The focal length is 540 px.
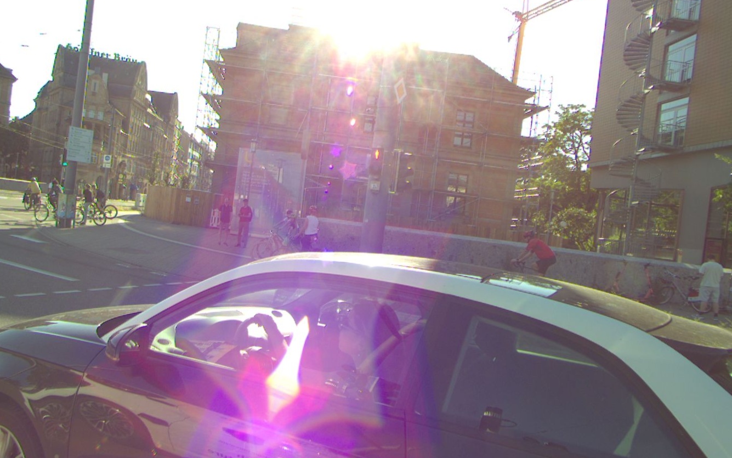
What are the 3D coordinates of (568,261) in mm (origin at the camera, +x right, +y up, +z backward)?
(6587, -1017, -18407)

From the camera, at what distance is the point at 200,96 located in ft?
107

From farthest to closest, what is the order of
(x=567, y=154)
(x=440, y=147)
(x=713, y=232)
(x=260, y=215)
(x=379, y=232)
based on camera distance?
(x=567, y=154) > (x=440, y=147) > (x=713, y=232) > (x=260, y=215) > (x=379, y=232)

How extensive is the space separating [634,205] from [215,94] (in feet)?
86.7

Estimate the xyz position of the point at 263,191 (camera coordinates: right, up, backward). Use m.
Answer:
(-5.03, 1.77, -26.11)

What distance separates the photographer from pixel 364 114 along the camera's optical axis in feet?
110

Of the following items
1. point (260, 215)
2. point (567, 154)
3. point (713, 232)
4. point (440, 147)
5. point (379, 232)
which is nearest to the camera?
point (379, 232)

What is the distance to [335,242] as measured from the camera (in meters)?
18.5

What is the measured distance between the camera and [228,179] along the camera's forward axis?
34.6 m

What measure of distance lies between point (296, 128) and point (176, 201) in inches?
363

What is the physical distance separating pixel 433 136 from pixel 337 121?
257 inches

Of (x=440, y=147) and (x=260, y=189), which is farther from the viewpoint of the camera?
(x=440, y=147)

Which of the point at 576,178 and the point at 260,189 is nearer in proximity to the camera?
the point at 260,189

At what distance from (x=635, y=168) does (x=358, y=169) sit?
16.9 metres

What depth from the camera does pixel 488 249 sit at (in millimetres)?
18468

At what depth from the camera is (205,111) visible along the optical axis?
109ft

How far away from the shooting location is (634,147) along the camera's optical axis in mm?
38326

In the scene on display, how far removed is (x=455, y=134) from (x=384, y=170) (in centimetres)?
3197

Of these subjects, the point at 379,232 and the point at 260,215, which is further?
the point at 260,215

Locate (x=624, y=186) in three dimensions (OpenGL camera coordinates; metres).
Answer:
(17.92, 2.88, -39.52)

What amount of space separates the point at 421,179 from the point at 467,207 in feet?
11.7

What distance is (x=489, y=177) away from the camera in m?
36.8

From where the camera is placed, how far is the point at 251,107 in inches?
1366
